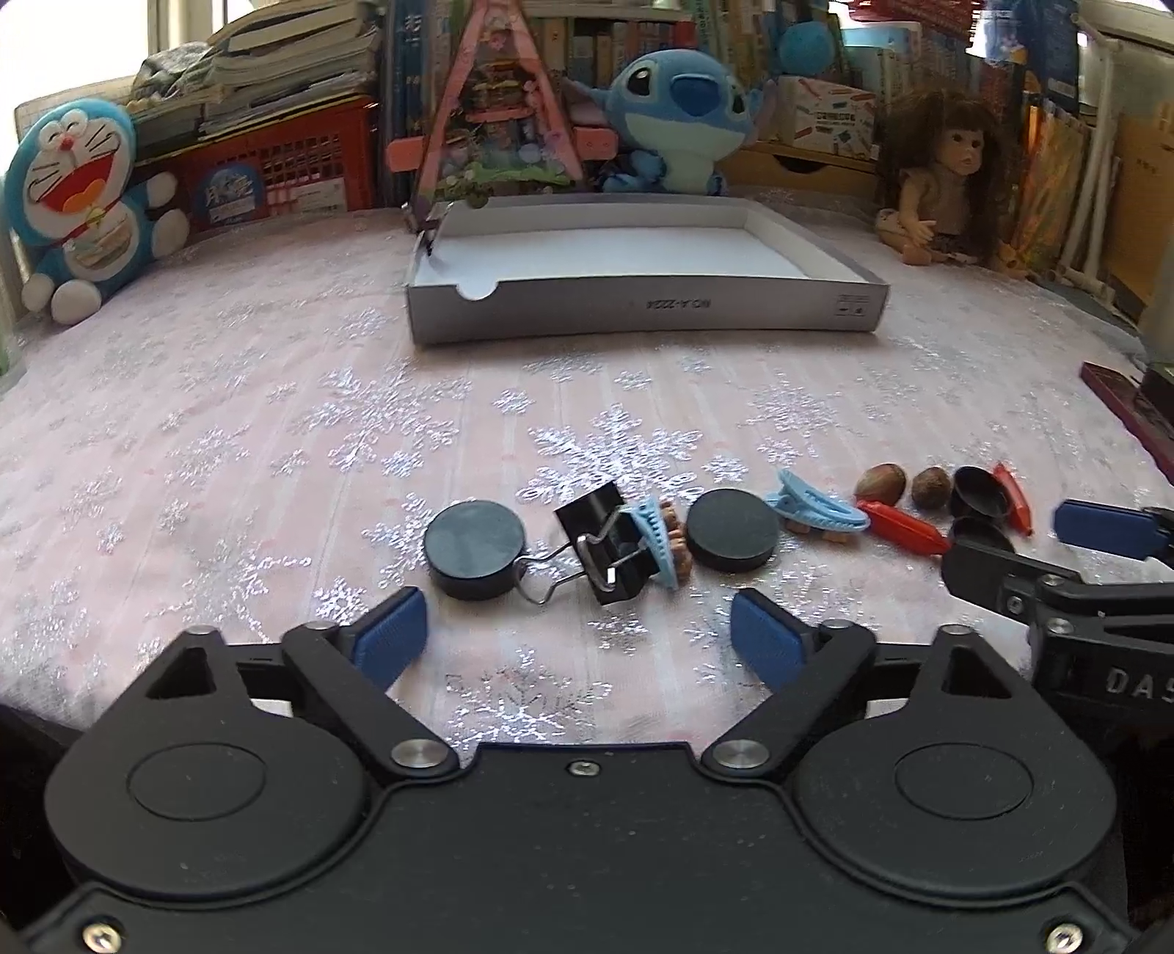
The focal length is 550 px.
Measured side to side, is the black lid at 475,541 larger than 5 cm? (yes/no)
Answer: no
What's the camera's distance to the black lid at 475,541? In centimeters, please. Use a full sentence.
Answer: The distance between the lens and the black lid at 475,541 is 16.8 cm.
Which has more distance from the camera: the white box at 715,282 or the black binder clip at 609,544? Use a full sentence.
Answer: Out of the black binder clip at 609,544 and the white box at 715,282, the one further from the camera is the white box.
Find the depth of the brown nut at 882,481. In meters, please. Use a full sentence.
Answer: The estimated depth of the brown nut at 882,481 from the camera is 0.192 m.
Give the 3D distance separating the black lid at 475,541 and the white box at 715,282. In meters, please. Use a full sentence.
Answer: From the black lid at 475,541 to the white box at 715,282 it is 0.211 m.
